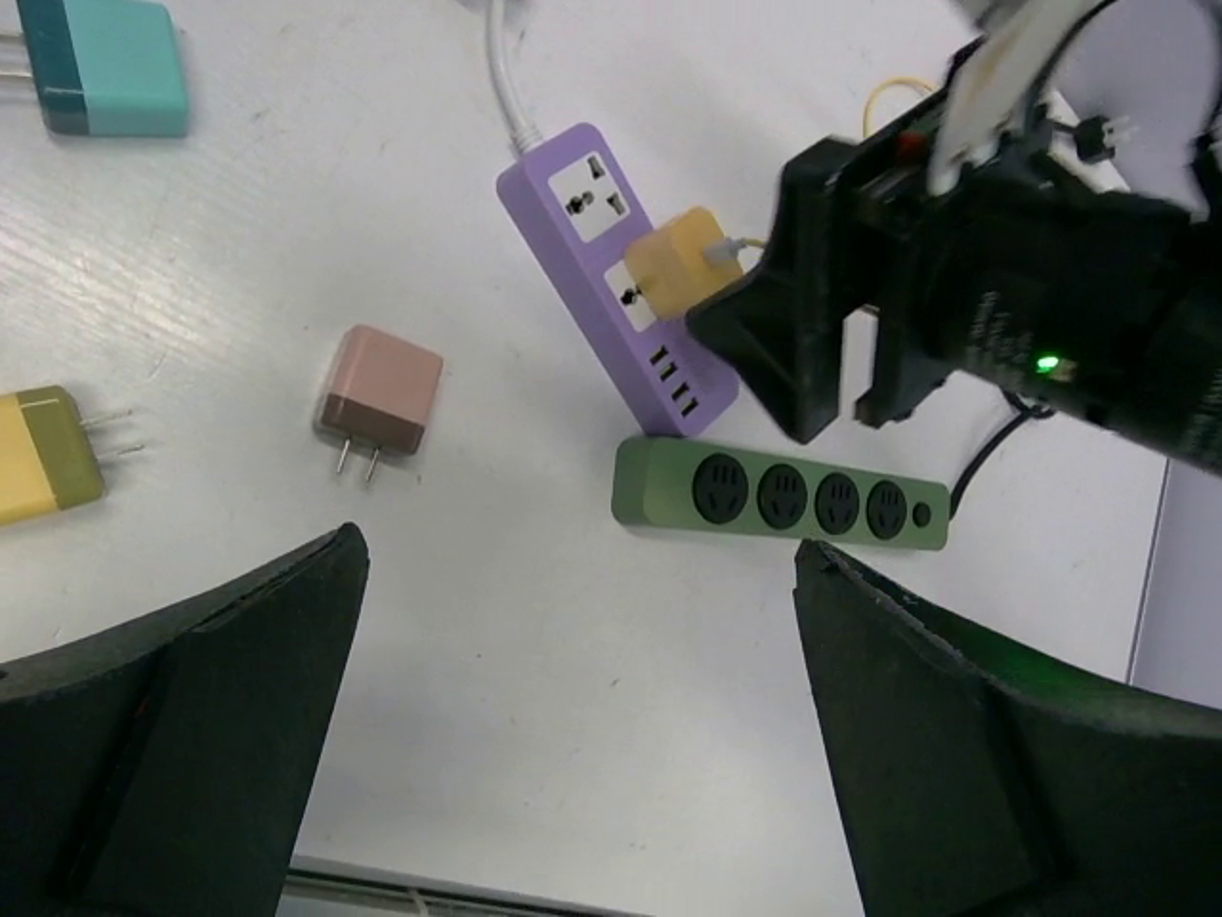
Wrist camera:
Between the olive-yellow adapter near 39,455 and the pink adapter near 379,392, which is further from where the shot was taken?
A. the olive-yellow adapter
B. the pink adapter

B

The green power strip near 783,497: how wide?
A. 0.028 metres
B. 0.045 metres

B

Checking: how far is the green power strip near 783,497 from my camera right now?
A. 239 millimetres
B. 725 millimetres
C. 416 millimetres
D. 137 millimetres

C

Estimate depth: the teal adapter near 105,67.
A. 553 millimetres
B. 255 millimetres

B

